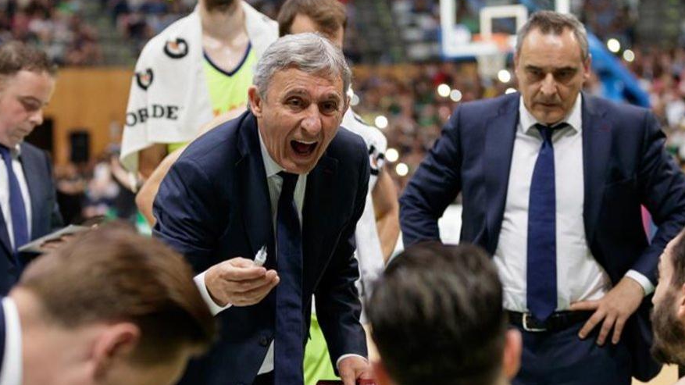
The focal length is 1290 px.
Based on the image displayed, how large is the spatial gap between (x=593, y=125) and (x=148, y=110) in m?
2.12

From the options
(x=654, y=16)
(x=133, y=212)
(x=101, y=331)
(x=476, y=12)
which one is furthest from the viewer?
(x=654, y=16)

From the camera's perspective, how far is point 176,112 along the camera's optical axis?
5836 mm

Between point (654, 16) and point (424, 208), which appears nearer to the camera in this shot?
point (424, 208)

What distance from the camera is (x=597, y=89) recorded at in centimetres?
1678

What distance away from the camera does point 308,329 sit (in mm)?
3936

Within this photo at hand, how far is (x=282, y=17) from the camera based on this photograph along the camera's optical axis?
16.5 ft

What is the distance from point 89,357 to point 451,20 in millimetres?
19553

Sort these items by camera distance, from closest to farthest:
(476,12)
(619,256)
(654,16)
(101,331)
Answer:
1. (101,331)
2. (619,256)
3. (476,12)
4. (654,16)

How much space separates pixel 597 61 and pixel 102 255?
14.0 m

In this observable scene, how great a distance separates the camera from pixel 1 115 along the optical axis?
18.5 ft

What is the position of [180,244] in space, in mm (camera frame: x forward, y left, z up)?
(3592, 455, -147)

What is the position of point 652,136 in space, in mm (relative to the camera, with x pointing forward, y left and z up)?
(4767, -1140, 207)

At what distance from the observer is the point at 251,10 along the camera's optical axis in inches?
235

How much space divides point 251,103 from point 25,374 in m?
1.63

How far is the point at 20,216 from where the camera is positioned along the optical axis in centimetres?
566

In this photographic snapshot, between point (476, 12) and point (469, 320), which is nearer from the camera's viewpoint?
point (469, 320)

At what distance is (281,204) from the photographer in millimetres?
3695

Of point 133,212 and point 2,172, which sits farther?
point 133,212

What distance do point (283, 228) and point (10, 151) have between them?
244 centimetres

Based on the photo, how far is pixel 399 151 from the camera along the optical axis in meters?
20.3

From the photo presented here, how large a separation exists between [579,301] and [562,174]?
18.3 inches

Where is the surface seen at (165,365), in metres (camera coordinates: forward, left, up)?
(2.28, 0.32, -0.31)
